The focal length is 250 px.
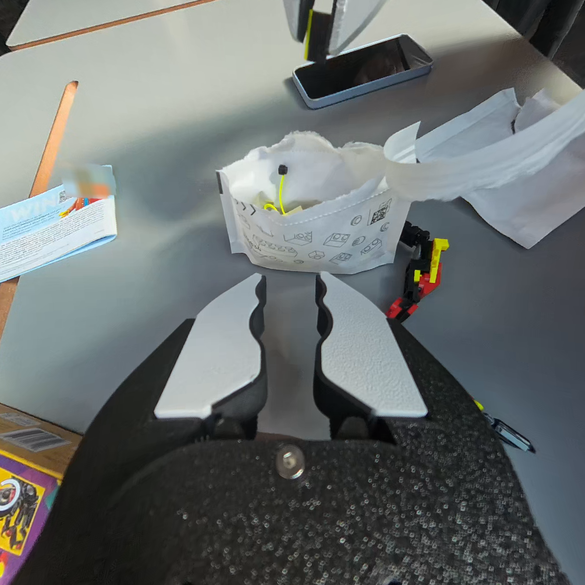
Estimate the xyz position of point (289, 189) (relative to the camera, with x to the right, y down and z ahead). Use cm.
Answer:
(-0.2, -7.0, 16.7)

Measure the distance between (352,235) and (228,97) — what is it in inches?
11.33

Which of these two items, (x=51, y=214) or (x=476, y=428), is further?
(x=51, y=214)

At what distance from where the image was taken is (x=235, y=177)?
15.7cm

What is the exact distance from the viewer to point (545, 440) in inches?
5.63

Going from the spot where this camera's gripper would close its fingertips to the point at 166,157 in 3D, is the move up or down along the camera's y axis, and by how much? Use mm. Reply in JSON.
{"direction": "up", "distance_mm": 145}

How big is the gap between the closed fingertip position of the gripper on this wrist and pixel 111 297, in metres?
0.175

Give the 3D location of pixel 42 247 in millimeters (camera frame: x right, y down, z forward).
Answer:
(-248, -45, 244)

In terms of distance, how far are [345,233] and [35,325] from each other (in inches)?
10.65

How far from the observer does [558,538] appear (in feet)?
0.416

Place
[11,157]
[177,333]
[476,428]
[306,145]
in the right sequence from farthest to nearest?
[11,157] > [306,145] > [177,333] > [476,428]

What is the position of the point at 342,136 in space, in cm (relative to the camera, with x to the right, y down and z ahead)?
(5.3, -16.5, 26.0)

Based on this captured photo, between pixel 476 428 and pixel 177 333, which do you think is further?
pixel 177 333

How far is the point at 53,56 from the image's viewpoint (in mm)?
410

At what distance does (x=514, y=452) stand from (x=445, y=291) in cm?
10.4

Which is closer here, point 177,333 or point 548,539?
point 177,333

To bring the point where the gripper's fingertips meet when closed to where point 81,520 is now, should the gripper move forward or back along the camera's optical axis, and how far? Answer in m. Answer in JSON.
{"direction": "back", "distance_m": 0.099}

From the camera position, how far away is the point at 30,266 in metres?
0.235

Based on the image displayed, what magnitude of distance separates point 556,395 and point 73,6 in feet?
3.018

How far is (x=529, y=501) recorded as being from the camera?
0.439ft

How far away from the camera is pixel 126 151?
0.290m

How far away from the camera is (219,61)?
34.5cm

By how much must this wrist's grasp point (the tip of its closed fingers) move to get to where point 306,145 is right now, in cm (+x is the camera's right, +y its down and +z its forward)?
(0.9, -8.0, 0.4)

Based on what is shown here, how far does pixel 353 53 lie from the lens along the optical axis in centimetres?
29.9

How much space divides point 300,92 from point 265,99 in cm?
4.3

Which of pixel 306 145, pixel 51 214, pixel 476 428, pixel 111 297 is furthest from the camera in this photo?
pixel 51 214

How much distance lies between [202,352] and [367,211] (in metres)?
0.115
